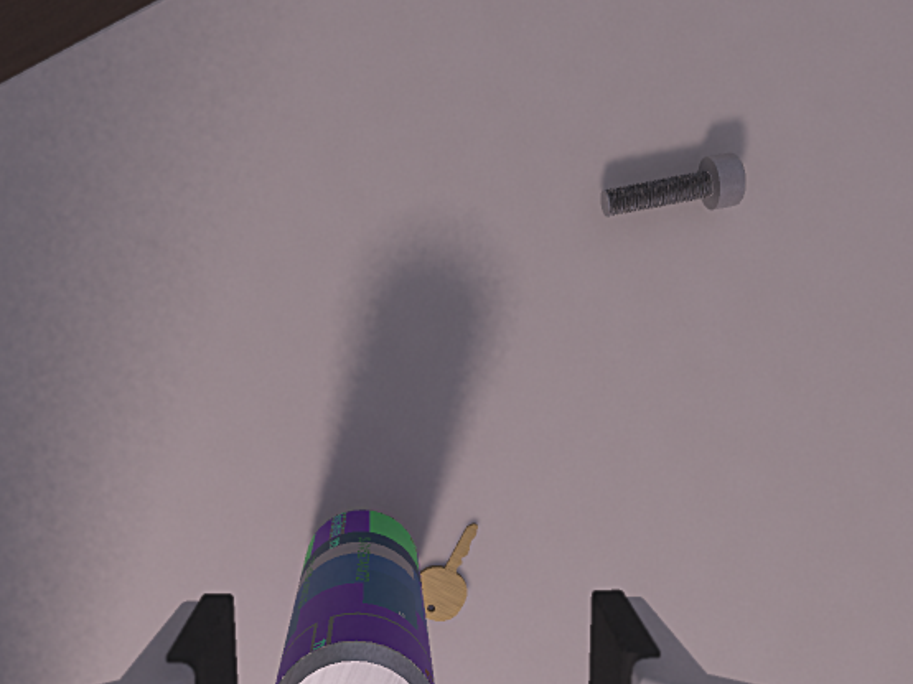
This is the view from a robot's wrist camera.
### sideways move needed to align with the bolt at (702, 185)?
right: 12 centimeters

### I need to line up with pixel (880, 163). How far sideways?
right: 21 centimeters

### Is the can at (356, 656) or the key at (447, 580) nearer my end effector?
the can

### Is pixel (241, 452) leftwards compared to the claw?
yes

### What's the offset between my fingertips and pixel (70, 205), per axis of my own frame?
left: 15 centimeters, up: 9 centimeters, forward: 22 centimeters

